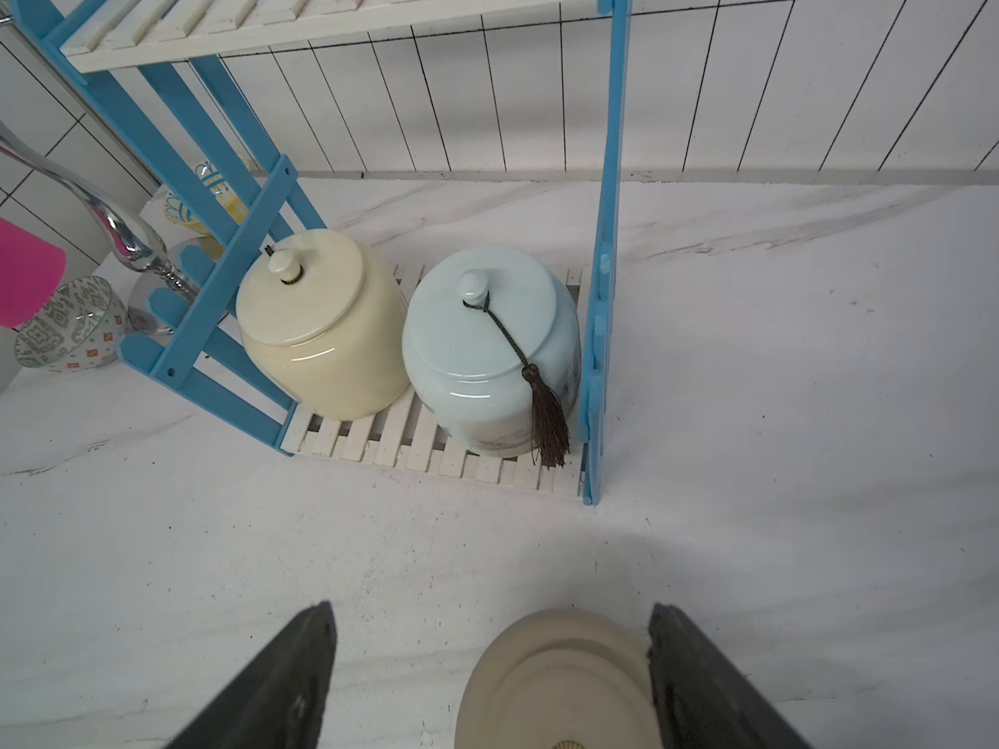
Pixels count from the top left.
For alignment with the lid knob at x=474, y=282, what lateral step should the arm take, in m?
0.012 m left.
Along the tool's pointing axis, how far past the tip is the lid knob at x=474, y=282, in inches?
8.0 in.
